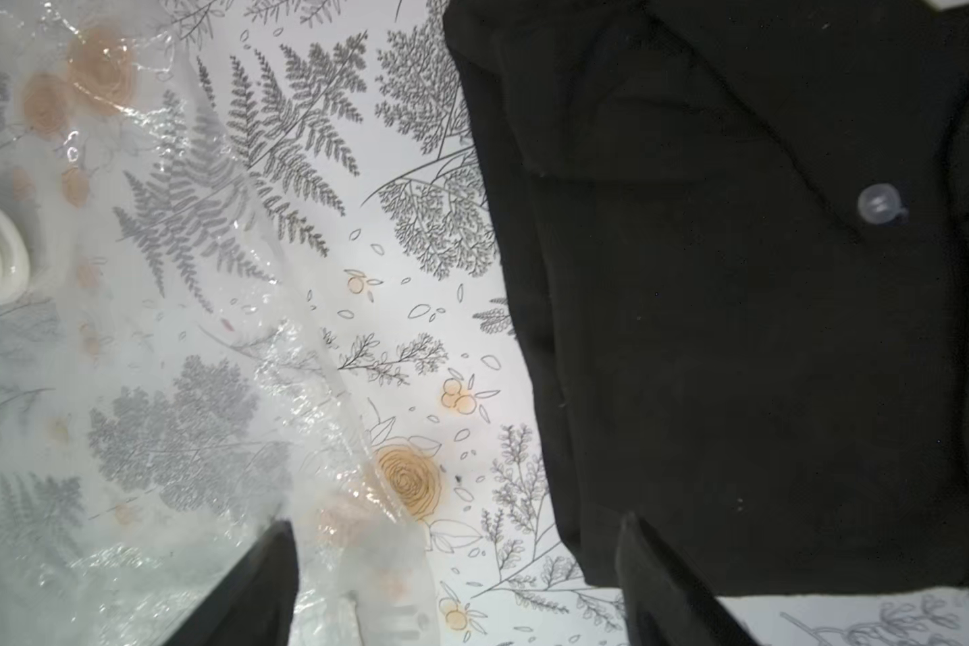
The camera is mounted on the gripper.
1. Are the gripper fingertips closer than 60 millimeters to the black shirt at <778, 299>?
No
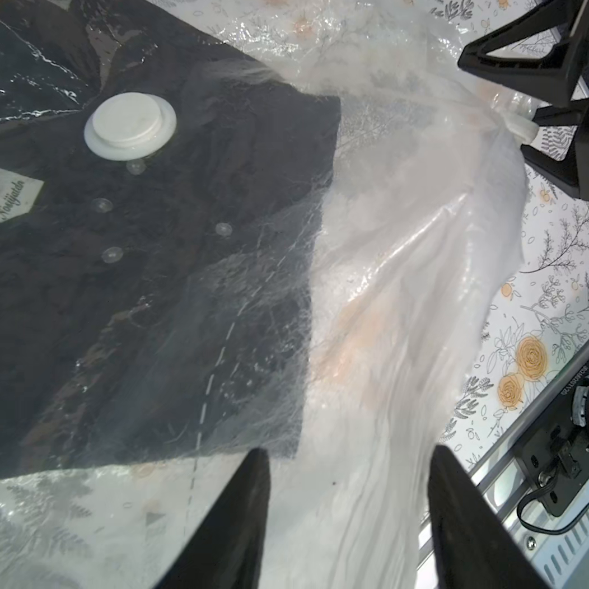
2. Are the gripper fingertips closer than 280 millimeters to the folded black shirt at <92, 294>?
Yes
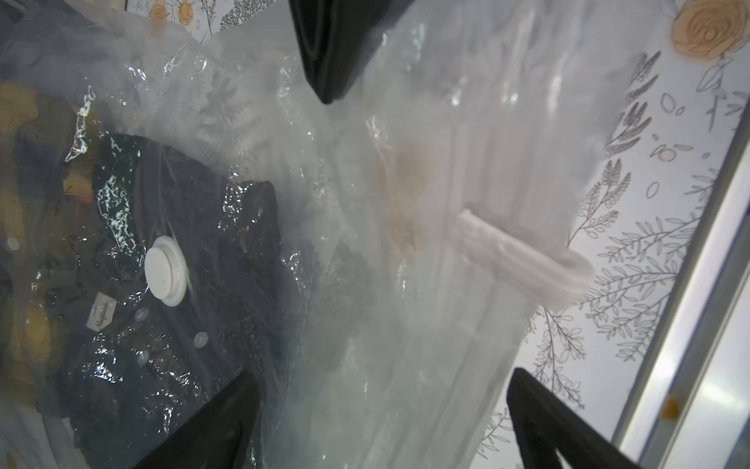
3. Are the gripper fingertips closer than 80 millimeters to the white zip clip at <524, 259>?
No
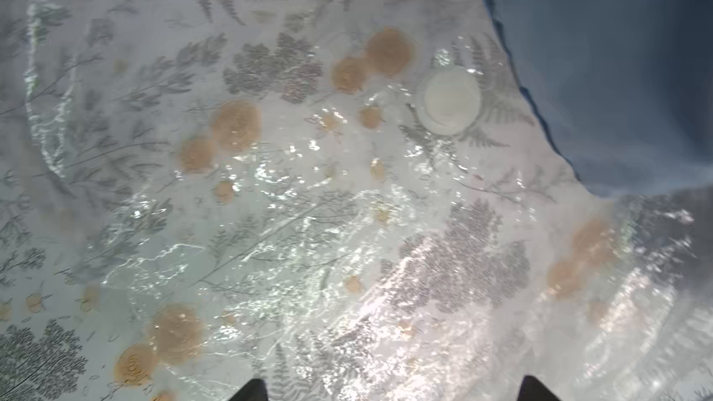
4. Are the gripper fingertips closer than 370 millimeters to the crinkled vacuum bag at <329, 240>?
Yes
